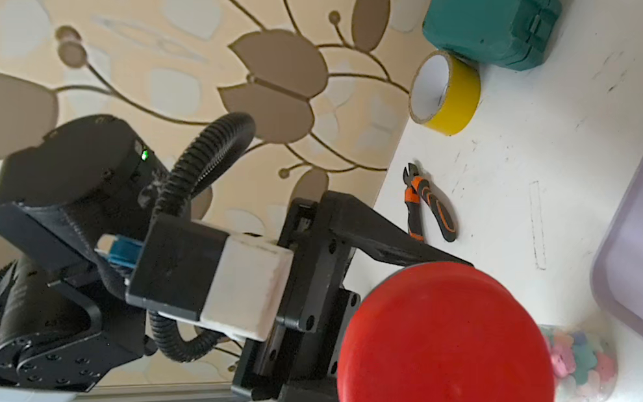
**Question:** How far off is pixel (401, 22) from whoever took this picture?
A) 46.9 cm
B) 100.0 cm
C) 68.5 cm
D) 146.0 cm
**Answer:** C

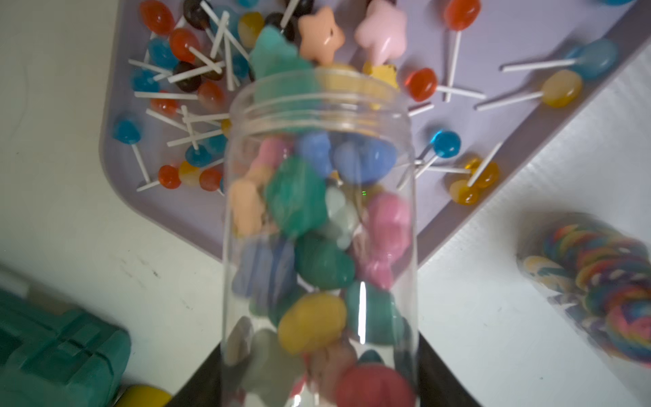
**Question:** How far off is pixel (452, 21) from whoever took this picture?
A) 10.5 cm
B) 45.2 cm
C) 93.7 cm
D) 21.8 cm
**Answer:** A

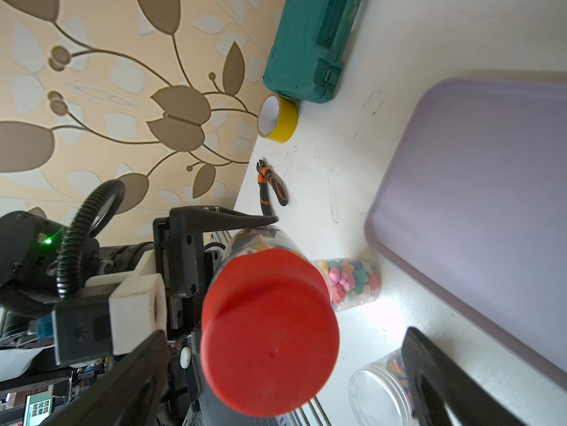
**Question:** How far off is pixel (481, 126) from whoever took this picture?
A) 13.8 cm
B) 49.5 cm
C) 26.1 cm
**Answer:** C

